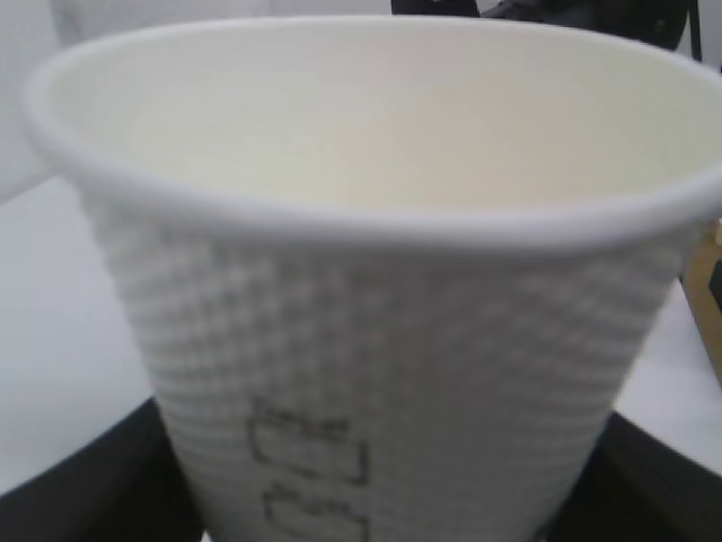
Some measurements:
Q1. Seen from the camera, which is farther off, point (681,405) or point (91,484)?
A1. Point (681,405) is further away.

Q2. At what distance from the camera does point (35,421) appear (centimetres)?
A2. It's 29.3 cm away.

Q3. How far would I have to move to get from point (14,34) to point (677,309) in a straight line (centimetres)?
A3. approx 57.4 cm

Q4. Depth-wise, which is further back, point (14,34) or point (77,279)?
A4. Point (14,34) is further.

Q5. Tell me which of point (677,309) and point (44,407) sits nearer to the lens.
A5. Point (44,407) is in front.

